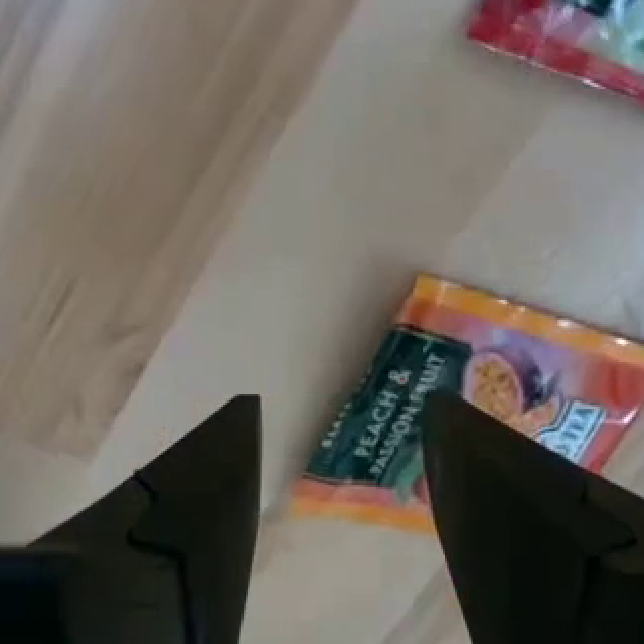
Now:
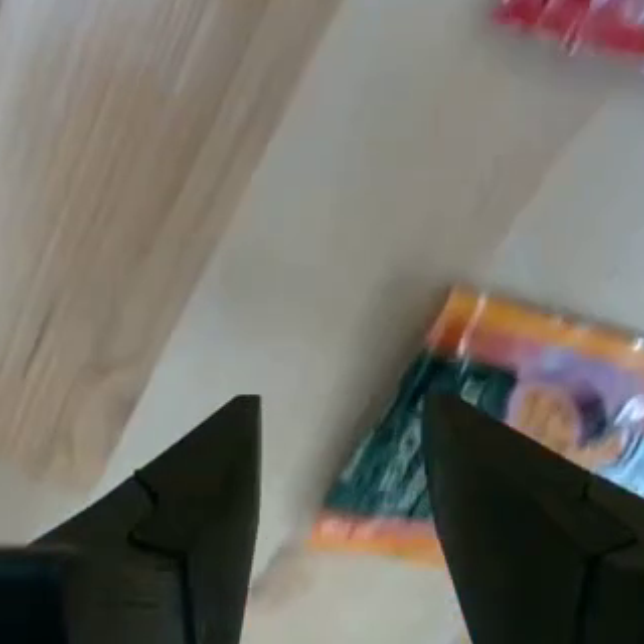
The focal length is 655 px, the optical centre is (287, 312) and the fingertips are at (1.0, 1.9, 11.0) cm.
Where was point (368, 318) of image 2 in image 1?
[349, 298]
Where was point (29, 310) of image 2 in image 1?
[53, 280]
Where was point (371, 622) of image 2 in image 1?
[342, 587]
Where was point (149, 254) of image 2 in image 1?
[169, 231]
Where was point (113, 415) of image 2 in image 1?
[122, 379]
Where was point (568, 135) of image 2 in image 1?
[522, 139]
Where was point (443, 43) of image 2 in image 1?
[431, 56]
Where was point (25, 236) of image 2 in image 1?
[58, 209]
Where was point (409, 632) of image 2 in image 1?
[376, 596]
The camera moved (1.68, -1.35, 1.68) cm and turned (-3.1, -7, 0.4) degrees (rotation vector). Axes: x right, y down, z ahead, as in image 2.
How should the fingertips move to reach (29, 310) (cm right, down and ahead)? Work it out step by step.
Same point in image 1: (53, 280)
Lens distortion: small
Without the rotation = (53, 280) rotated by (3.1, 7, -0.4) degrees = (139, 247)
Shift in x = 139 - 29 = 110 px
Pixels from centre = 139 - 287 = -148 px
Depth = (focal length * move right - pixels from centre * move ahead) / shift = (655 * 1.68 - (-148) * 1.68) / 110 = (1100.4 - (-248.64)) / 110 = 1349.04 / 110 = 12.3 cm
Right of the camera = (x - centre x) * depth / focal length = (29 - 287) * 12.3 / 655 = -4.8 cm
Down from the camera = (y - centre y) * depth / focal length = (310 - 312) * 12.3 / 655 = 0.0 cm
From the fingertips = (right, down, depth) - fingertips = (-4.8, 0.0, 12.3) - (1.0, 1.9, 11.0) = (-5.8, -1.9, 1.3) cm
Between the fingers? no
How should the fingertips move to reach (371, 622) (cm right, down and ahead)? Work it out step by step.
Same point in image 1: (342, 587)
Lens distortion: small
Without the rotation = (342, 587) rotated by (3.1, 7, -0.4) degrees = (424, 550)
Shift in y = 550 - 622 = -72 px
Pixels from centre = 550 - 312 = 238 px
Depth = (focal length * move down - pixels from centre * move ahead) / shift = (655 * (-1.35) - 238 * 1.68) / (-72) = (-884.25 - 399.84) / (-72) = -1284.09 / (-72) = 17.8 cm
Right of the camera = (x - centre x) * depth / focal length = (371 - 287) * 17.8 / 655 = 2.3 cm
Down from the camera = (y - centre y) * depth / focal length = (622 - 312) * 17.8 / 655 = 8.4 cm
From the fingertips = (right, down, depth) - fingertips = (2.3, 8.4, 17.8) - (1.0, 1.9, 11.0) = (1.3, 6.5, 6.8) cm
Between the fingers? no
